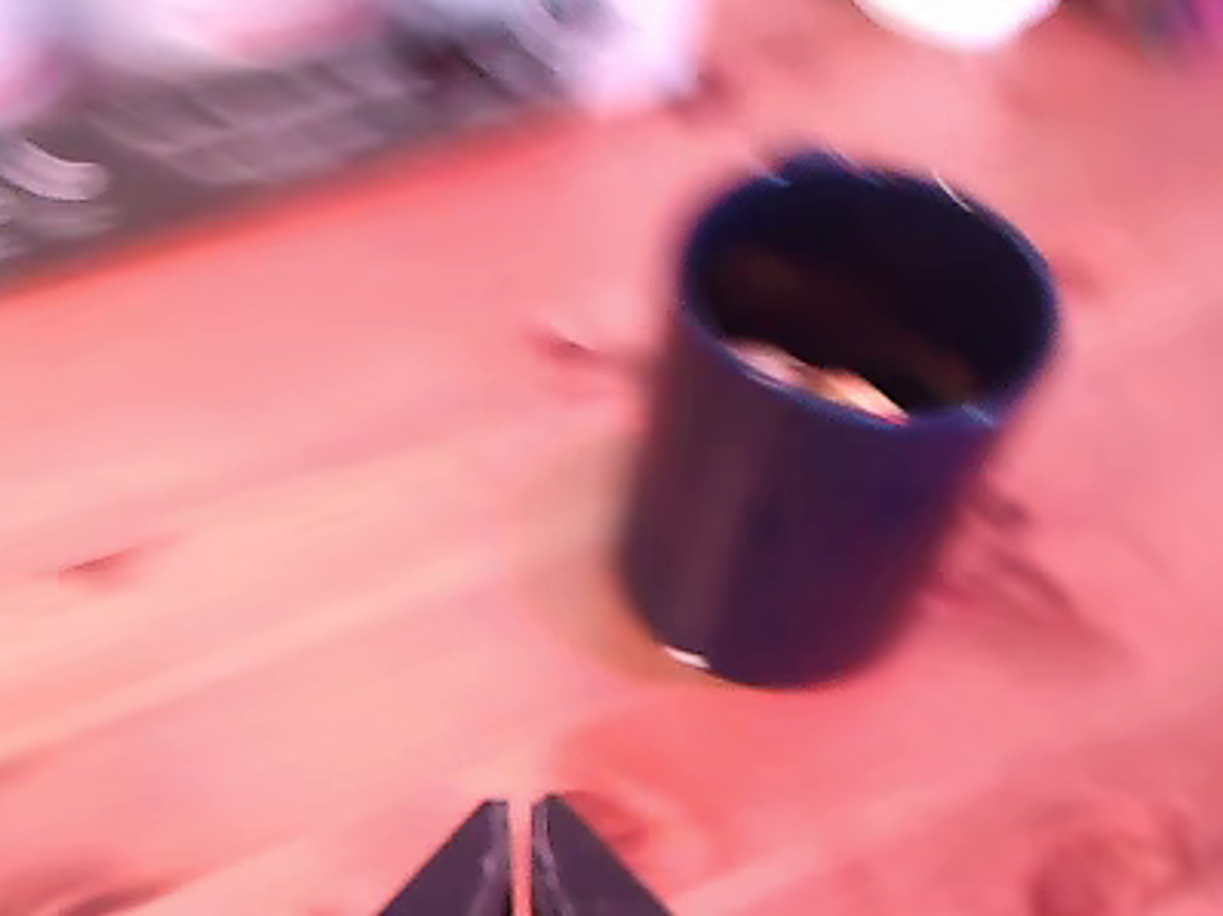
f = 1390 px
**Question:** I'd like to know the width of the cup near (791, 514).
Options: 7.0 cm | 12.2 cm
**Answer:** 7.0 cm

**Question:** What's the range from the camera to the cup near (791, 514)?
Options: 62.9 cm | 6.3 cm | 29.2 cm | 13.6 cm
**Answer:** 29.2 cm

**Question:** What is the longest dimension of the cup near (791, 514)?
Options: 7.1 cm | 21.3 cm | 12.3 cm | 4.1 cm
**Answer:** 12.3 cm

